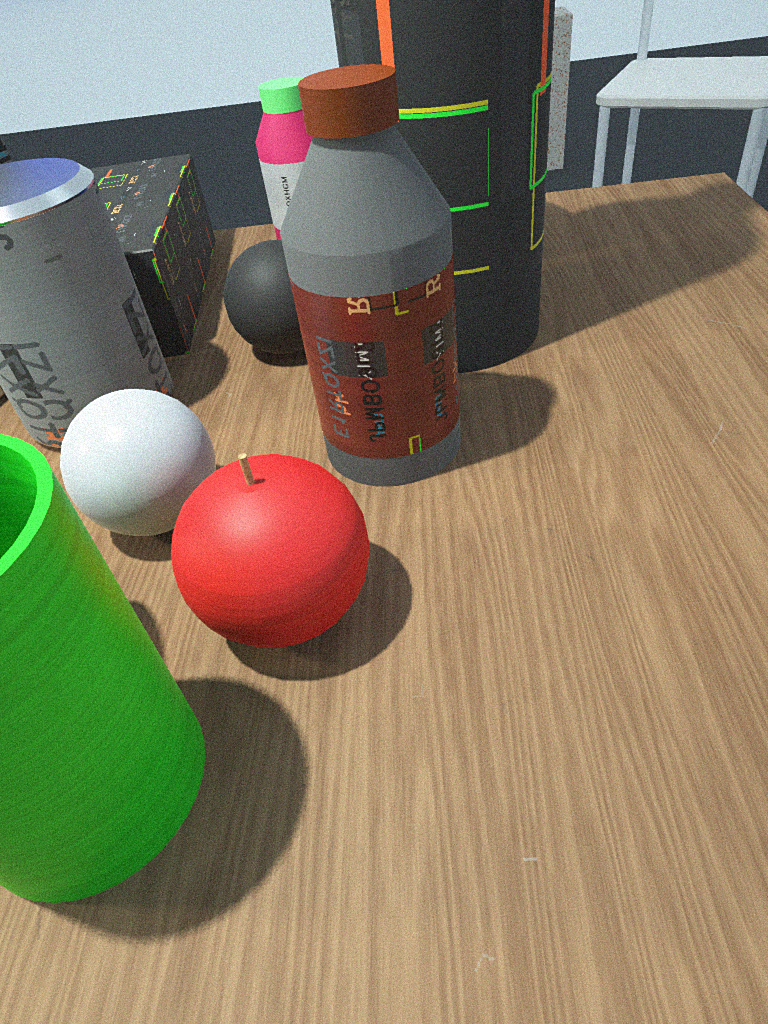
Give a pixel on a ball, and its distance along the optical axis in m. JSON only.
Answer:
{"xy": [135, 460], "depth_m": 0.237}

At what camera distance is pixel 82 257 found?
0.275m

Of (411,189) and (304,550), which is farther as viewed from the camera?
(411,189)

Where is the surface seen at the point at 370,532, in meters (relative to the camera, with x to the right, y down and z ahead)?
(-0.005, 0.008, 0.263)

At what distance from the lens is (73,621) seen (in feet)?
0.449

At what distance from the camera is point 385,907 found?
0.167m

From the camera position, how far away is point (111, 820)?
0.164 metres

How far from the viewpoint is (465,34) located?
24.1 cm

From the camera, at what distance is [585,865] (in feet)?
0.555

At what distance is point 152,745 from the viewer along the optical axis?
169 mm

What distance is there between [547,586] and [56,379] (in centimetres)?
22.4

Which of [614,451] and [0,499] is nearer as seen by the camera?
[0,499]

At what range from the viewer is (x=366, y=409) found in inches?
10.05

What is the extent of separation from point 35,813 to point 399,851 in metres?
0.088

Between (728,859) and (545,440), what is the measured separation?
0.562ft

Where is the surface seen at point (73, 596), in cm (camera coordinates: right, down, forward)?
(-6.3, 1.7, 13.7)

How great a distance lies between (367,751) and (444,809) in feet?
0.091

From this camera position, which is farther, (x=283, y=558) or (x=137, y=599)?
(x=137, y=599)

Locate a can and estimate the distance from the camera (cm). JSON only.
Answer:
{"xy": [66, 300], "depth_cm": 27.7}
